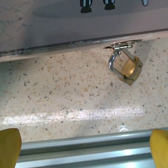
Q: How far is it, along the gripper's heading, from the fingertips to the padlock at x=129, y=68 in millimeters? Tell me briefly.
A: Roughly 90 mm.
Q: Work out how far left or right the padlock at x=129, y=68 is from the claw. In millimeters, please. Tell me briefly.
A: 49 mm to the right.
